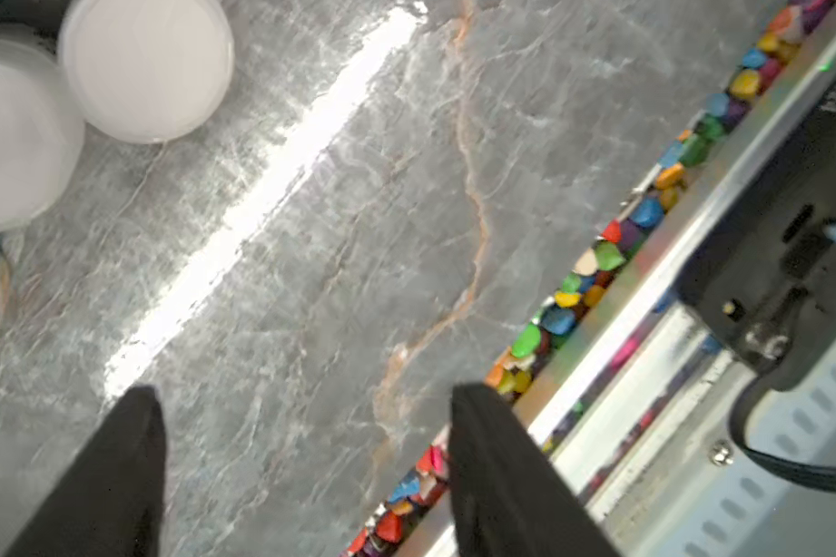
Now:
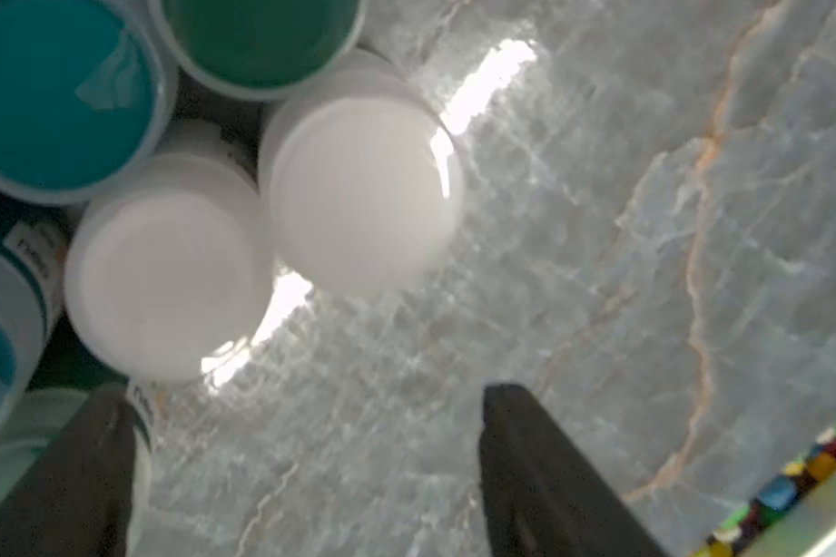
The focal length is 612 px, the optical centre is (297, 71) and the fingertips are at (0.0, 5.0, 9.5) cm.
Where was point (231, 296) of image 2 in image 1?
[40, 154]
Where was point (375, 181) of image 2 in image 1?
[155, 43]
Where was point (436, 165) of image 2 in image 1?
[207, 28]
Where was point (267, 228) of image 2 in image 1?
[67, 91]
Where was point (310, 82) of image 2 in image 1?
out of view
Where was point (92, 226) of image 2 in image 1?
out of view
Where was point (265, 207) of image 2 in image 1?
[63, 72]
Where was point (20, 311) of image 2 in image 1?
out of view
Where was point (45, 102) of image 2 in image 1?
out of view
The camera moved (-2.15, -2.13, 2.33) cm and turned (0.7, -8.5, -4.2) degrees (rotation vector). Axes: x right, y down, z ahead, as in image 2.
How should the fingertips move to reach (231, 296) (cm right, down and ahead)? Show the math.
In image 1: (40, 154)
Lens distortion: small
With the camera's turn undone = (40, 154) rotated by (-0.7, 8.5, 4.2) degrees = (136, 142)
Shift in y = 142 − 296 = -154 px
Pixels from centre = 142 − 71 = 71 px
Depth = (focal length × move down − pixels from centre × move ahead) / shift = (612 × (-2.13) − 71 × 2.33) / (-154) = (-1303.56 − 165.43) / (-154) = -1468.99 / (-154) = 9.5 cm
Right of the camera ≈ -1.0 cm
Down from the camera ≈ 3.3 cm
From the fingertips = (right, down, depth) − fingertips = (-1.0, 3.3, 9.5) − (0.0, 5.0, 9.5) = (-1.0, -1.7, 0.0) cm
Is that point where the fingertips would close? maybe
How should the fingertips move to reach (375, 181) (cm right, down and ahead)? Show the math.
In image 1: (155, 43)
Lens distortion: small
With the camera's turn undone = (155, 43) rotated by (-0.7, 8.5, 4.2) degrees = (250, 44)
Shift in y = 44 − 181 = -137 px
Pixels from centre = 44 − 71 = -27 px
Depth = (focal length × move down − pixels from centre × move ahead) / shift = (612 × (-2.13) − (-27) × 2.33) / (-137) = (-1303.56 − (-62.91)) / (-137) = -1240.65 / (-137) = 9.1 cm
Right of the camera = (x − centre x) × depth / focal length = (375 − 297) × 9.1 / 612 = 1.2 cm
Down from the camera = (y − centre y) × depth / focal length = (181 − 71) × 9.1 / 612 = 1.6 cm
From the fingertips = (right, down, depth) − fingertips = (1.2, 1.6, 9.1) − (0.0, 5.0, 9.5) = (1.2, -3.4, -0.4) cm
Is that point where the fingertips would close? no
